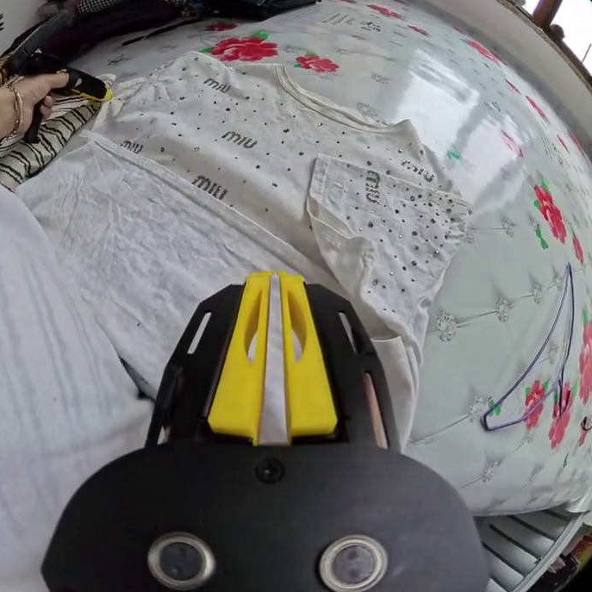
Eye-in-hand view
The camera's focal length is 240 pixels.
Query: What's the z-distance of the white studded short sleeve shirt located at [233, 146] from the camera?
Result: 12.9 inches.
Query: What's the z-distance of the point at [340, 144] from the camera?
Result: 13.9 inches.
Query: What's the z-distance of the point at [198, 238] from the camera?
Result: 11.5 inches.
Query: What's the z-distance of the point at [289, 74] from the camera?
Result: 15.6 inches.
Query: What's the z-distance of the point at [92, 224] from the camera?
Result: 10.9 inches.
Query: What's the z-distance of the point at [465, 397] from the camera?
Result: 11.8 inches.
